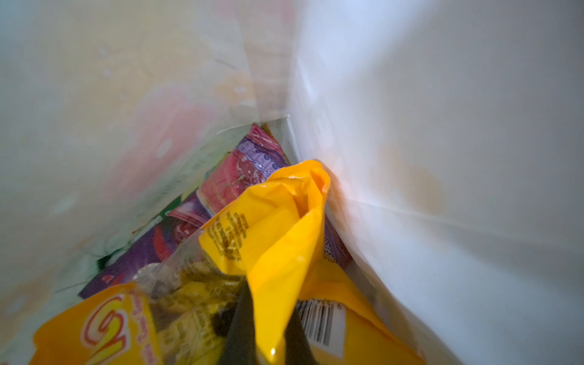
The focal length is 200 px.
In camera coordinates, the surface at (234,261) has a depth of 9.5 centimetres.
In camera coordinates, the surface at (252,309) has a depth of 7.9 centimetres.
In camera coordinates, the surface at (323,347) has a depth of 6.1 centimetres.
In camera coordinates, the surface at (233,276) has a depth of 9.3 centimetres.
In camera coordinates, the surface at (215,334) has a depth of 8.2 centimetres.
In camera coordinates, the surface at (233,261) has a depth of 9.5 centimetres.
